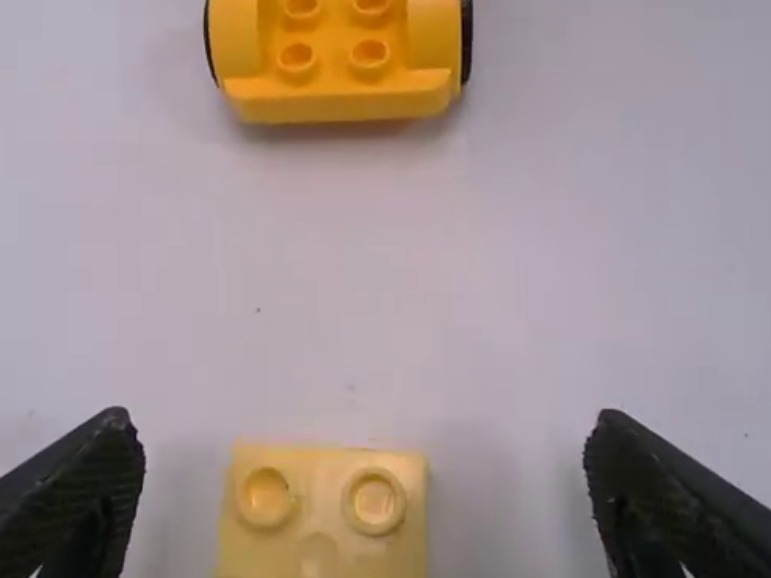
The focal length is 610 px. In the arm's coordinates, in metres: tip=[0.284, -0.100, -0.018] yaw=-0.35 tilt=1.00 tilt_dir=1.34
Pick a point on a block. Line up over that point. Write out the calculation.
Block: pixel (320, 530)
Going straight down, the gripper lands at: (362, 446)
Gap right in the image ≈ -0.006 m
Gap up in the image ≈ -0.012 m
Image right, in the arm's axes = (cos(yaw), sin(yaw)) = (cos(-0.35), sin(-0.35)) = (0.939, -0.343)
Image up, in the arm's axes = (-sin(yaw), cos(yaw)) = (0.343, 0.939)
Move = gap right × image right + gap up × image up = -0.006 × (0.939, -0.343) + (-0.012) × (0.343, 0.939) = (-0.010, -0.009) m
Target = tip + move = (0.284, -0.100) + (-0.010, -0.009) = (0.274, -0.109) m
Length of the move = √((-0.010)² + (-0.009)²) = 0.013 m
Lined up to begin with (within 0.02 m)? 0.013 < 0.02, so yes
